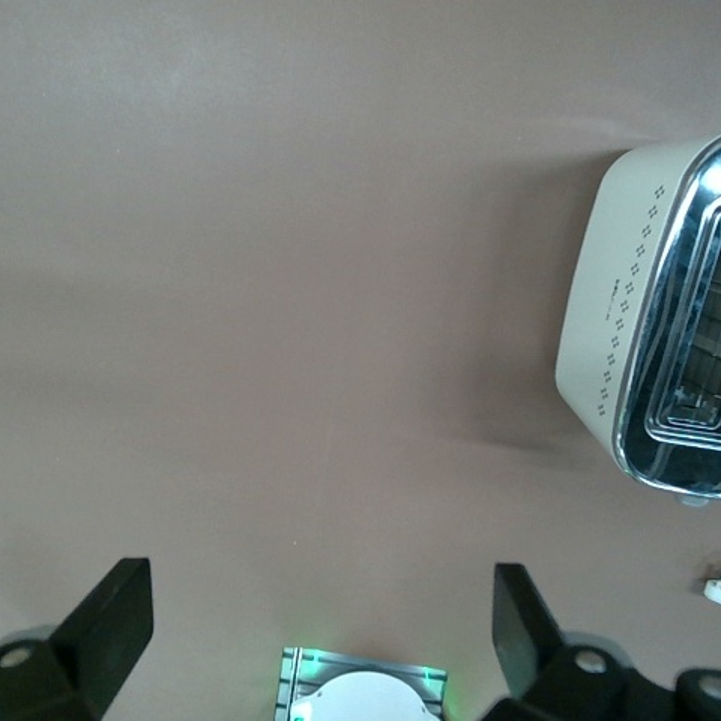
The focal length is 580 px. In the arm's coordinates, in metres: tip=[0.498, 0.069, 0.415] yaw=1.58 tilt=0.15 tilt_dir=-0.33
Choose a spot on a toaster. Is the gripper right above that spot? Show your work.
Toaster: pixel (700, 361)
Spot straight below the gripper: (372, 314)
Gap right in the image ≈ 0.241 m
Gap up in the image ≈ -0.007 m
Image right, in the arm's axes = (cos(yaw), sin(yaw)) = (cos(1.58), sin(1.58)) = (-0.009, 1.000)
Image up, in the arm's axes = (-sin(yaw), cos(yaw)) = (-1.000, -0.009)
Move = gap right · image right + gap up · image up = 0.241 · (-0.009, 1.000) + (-0.007) · (-1.000, -0.009) = (0.005, 0.241) m
Target = tip + move = (0.498, 0.069) + (0.005, 0.241) = (0.503, 0.310) m
Distance to move = √(0.005² + 0.241²) = 0.241 m
Lined up (within 0.02 m)? 0.241 ≥ 0.02, so no
